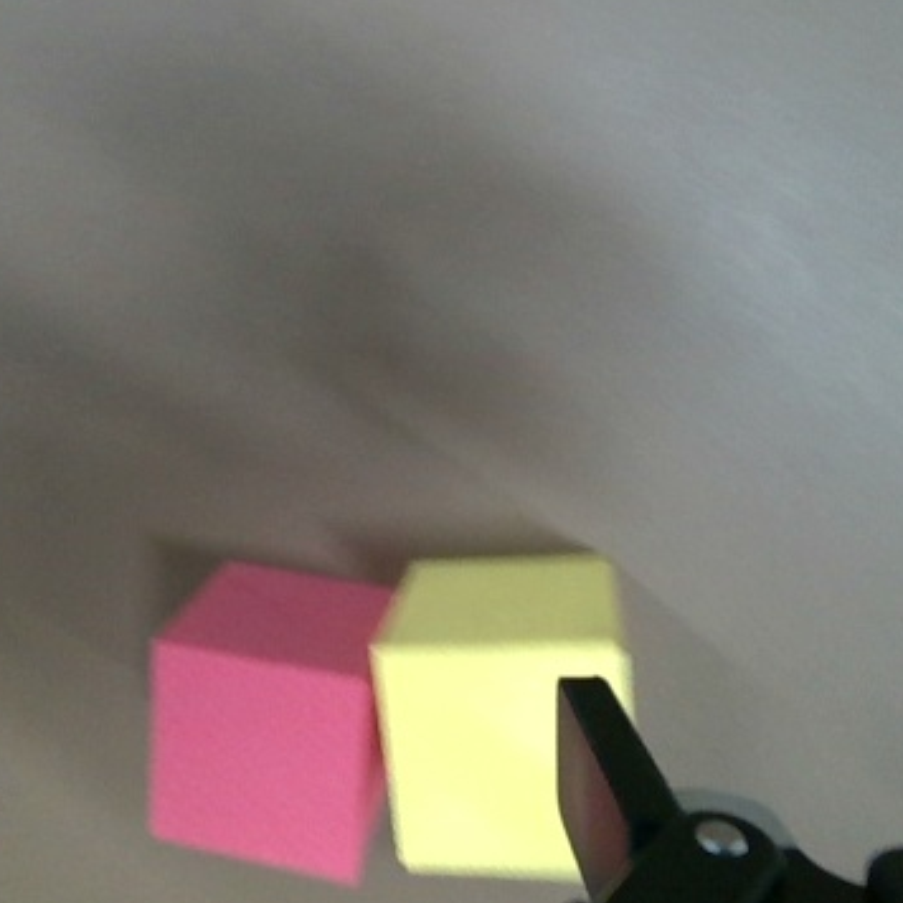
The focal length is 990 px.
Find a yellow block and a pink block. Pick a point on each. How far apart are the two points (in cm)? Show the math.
Yellow block: pixel (475, 648), depth ≈ 24.4 cm
Pink block: pixel (267, 762), depth ≈ 26.3 cm
Gap in the image plane ≈ 6.5 cm
Depth gap = 26.3 - 24.4 = 1.9 cm
Total distance = √(gap in the image plane² + depth gap²) = √(6.5² + 1.9²) = 6.8 cm
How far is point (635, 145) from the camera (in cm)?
27.4
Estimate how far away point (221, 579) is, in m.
0.307
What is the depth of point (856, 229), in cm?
26.3
